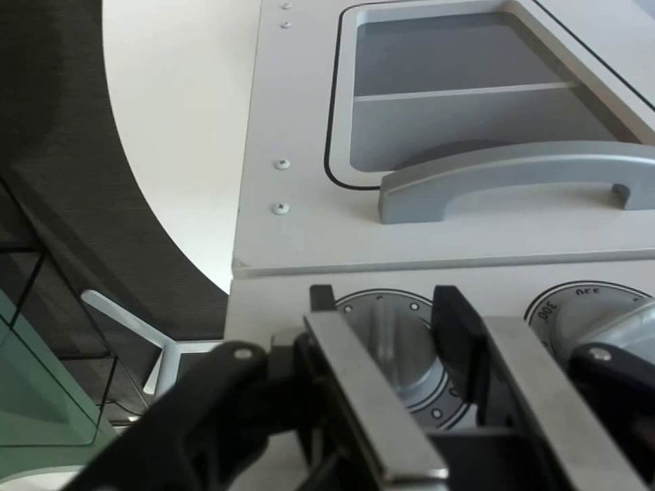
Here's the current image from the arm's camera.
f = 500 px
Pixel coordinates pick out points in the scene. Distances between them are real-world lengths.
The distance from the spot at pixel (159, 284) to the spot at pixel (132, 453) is 197 cm.
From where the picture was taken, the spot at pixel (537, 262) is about 20 cm away.
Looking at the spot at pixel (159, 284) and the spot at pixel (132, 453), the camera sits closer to the spot at pixel (132, 453).
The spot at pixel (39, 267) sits 185 cm from the camera.
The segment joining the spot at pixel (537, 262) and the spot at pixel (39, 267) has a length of 203 cm.
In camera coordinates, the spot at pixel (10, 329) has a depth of 153 cm.
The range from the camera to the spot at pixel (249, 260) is 20 cm.
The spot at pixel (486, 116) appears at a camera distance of 31 cm.
